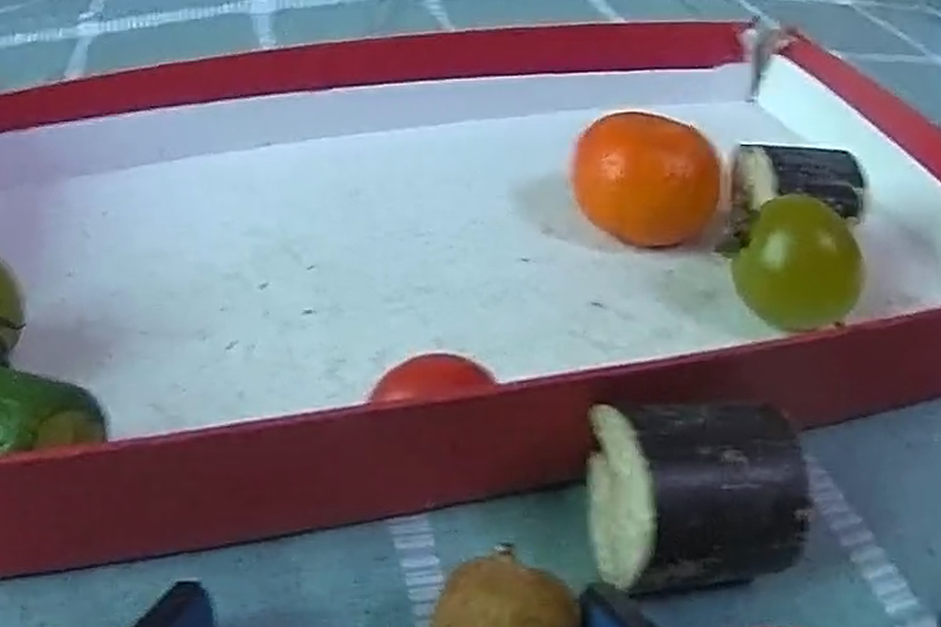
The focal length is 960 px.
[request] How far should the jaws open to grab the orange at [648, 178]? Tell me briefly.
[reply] About 0.043 m.
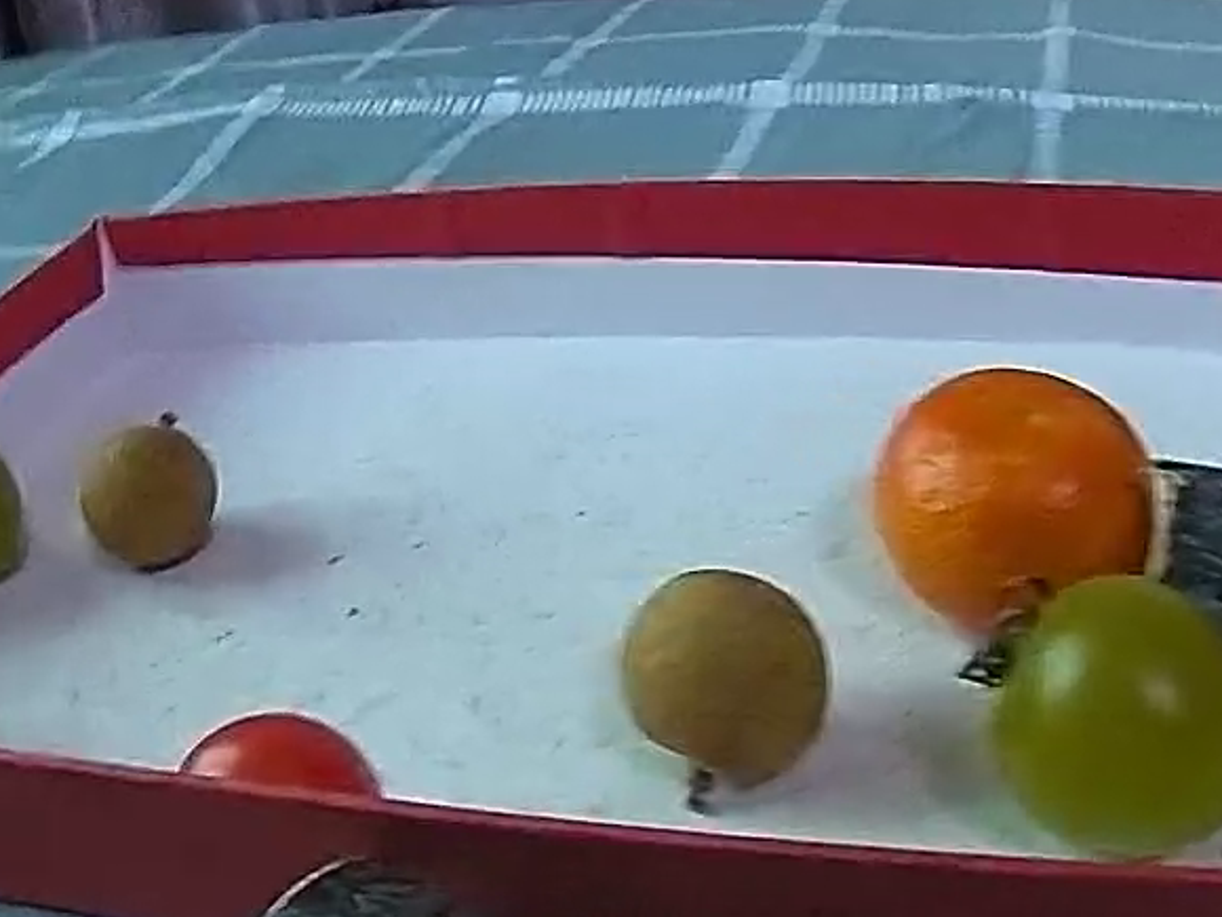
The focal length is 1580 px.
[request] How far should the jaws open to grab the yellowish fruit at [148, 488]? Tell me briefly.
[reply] About 0.027 m.
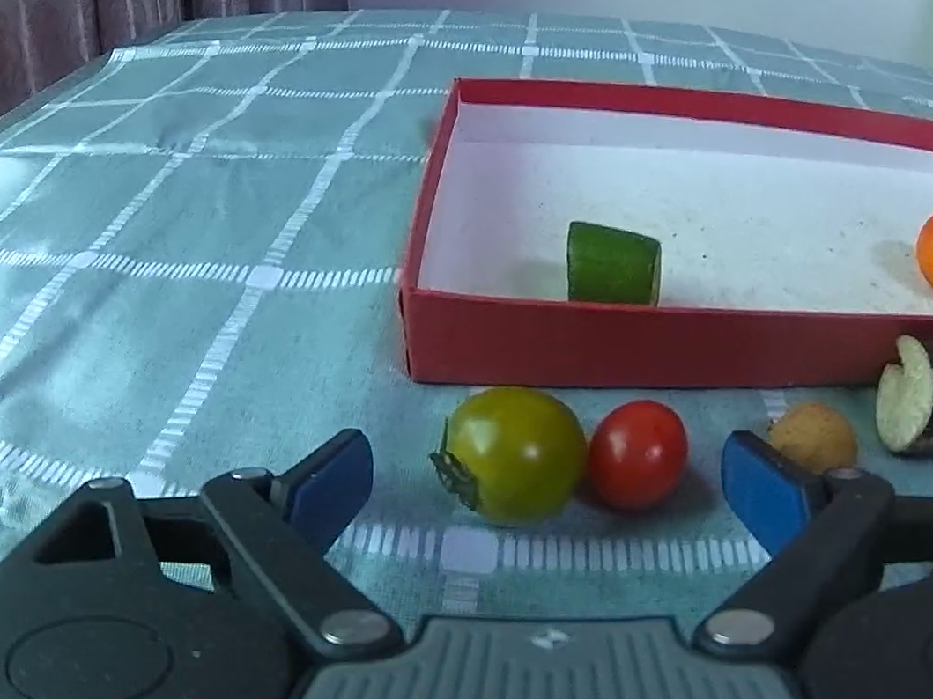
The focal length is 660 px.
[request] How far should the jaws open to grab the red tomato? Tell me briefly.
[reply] About 0.025 m.
